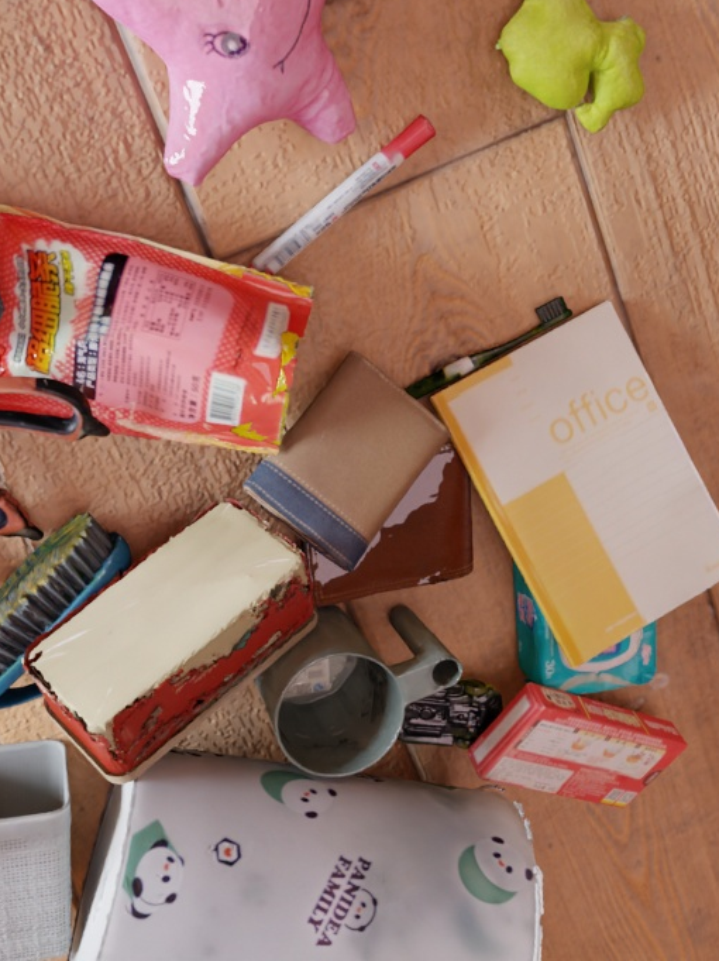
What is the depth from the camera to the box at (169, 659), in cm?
78.1
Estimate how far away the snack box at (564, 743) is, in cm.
91.8
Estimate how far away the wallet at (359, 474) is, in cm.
82.4
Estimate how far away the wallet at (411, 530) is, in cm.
86.5
